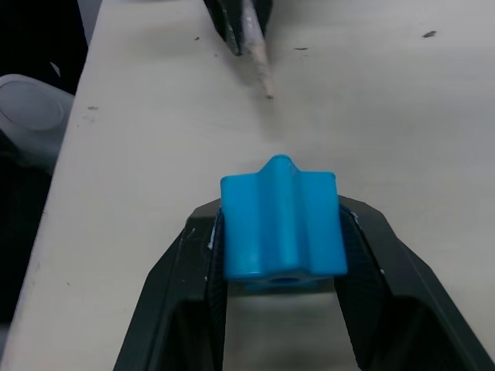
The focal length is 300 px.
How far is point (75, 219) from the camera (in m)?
0.11
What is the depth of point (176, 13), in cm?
15.9
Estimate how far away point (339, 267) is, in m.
0.07
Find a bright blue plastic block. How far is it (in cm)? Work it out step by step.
Pixel: (279, 209)
Opposite edges: (279, 155), (286, 284)
Size in the image = √((286 - 279)² + (284 - 155)²) = 129 px
Actual size ≈ 3.4 cm
Depth = focal length × actual size / size in the image = 300 × 3.4 / 129 = 7.9 cm
